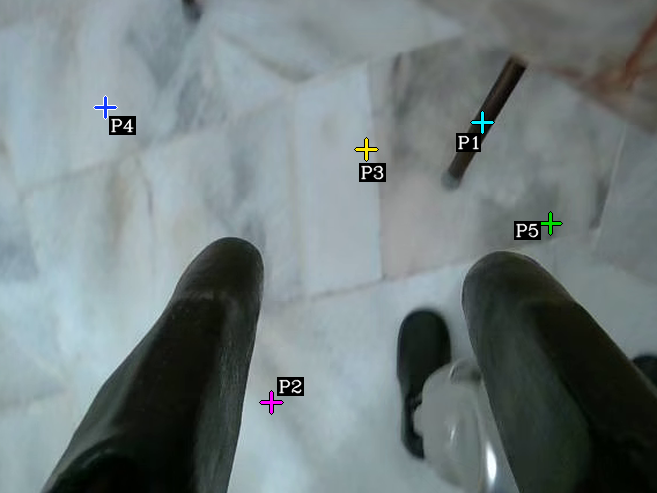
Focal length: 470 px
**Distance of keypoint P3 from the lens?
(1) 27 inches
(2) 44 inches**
(1)

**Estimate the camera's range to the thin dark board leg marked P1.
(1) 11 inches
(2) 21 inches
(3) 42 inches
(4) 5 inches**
(2)

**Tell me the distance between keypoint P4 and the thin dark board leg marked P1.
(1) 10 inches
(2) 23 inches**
(2)

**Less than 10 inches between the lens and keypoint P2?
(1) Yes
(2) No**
(2)

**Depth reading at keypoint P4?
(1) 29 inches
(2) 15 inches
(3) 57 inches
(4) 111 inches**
(1)

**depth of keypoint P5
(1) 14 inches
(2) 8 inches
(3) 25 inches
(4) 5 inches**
(3)

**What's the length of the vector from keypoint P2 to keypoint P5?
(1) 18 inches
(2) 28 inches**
(1)

